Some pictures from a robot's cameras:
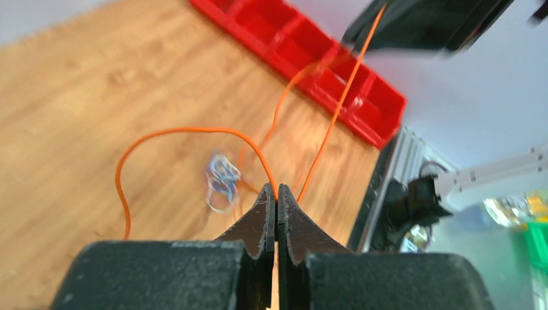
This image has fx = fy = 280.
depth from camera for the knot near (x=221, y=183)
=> 19.5 inches.
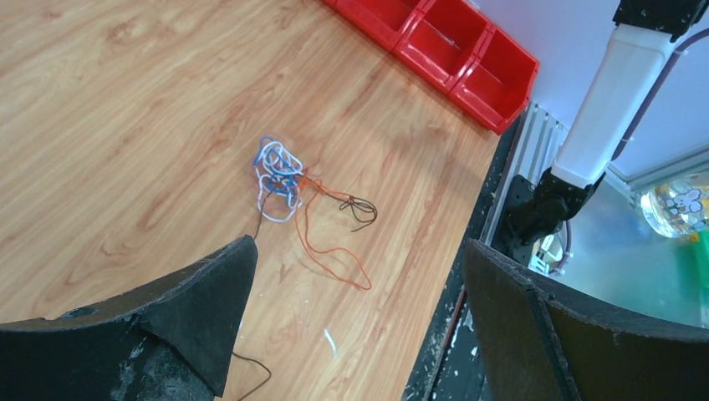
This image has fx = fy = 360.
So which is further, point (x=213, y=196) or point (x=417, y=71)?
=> Point (x=417, y=71).
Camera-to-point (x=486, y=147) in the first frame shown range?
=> 29.8 inches.
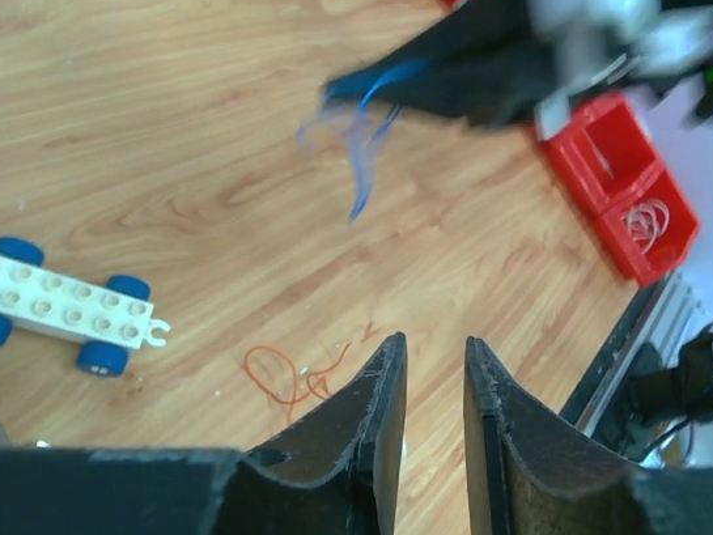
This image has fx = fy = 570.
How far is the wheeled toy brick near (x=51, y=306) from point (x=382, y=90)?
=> 9.0 inches.
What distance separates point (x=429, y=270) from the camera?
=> 22.5 inches.
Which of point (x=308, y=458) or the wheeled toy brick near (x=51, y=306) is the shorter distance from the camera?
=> Point (x=308, y=458).
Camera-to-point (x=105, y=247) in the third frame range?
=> 16.4 inches.
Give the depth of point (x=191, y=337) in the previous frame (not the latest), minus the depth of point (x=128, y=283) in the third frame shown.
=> -11.6 inches.
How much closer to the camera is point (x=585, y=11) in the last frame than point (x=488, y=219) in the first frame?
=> 23.3 inches.
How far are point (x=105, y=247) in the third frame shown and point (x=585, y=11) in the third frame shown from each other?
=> 13.5 inches.
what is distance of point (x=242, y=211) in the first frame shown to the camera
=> 20.0 inches.
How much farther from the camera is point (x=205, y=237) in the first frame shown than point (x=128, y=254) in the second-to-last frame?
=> 3.2 inches.
